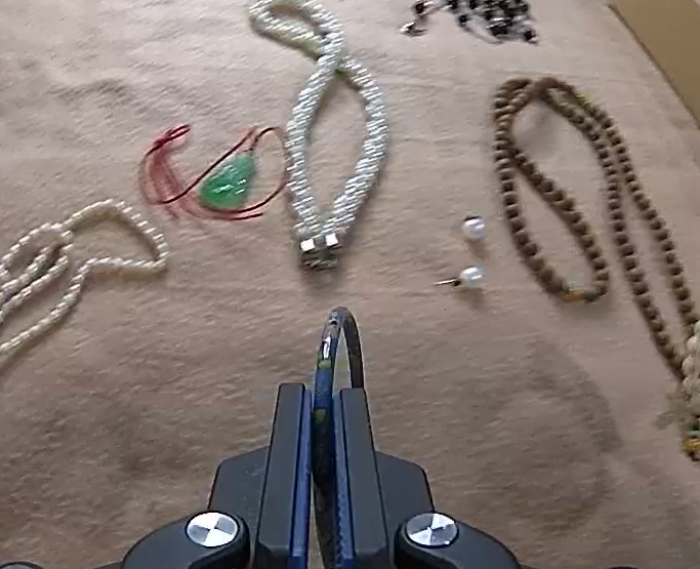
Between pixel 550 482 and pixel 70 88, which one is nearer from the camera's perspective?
pixel 550 482

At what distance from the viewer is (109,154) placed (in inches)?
9.59

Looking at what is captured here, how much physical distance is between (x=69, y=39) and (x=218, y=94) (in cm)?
8.6

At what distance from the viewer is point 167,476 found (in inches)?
7.35

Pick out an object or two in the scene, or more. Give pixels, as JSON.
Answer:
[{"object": "long wooden bead necklace", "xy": [616, 220]}]

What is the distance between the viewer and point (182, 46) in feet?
0.942

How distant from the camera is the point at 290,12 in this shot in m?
0.320

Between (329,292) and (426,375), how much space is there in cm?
4.7

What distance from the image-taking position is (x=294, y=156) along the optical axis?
25.8 cm

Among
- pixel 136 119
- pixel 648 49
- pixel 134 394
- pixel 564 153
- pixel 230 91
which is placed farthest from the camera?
pixel 648 49

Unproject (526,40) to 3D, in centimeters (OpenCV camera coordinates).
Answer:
(11.0, -14.8, 35.8)

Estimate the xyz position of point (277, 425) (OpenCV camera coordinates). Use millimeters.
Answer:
(-12, 24, 107)

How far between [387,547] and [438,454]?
13.5cm

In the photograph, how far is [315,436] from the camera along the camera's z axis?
11.8cm

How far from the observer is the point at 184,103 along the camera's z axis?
267 millimetres

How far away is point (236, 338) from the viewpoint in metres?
0.215

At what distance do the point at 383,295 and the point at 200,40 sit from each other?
0.161 meters

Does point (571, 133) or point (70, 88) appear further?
point (571, 133)
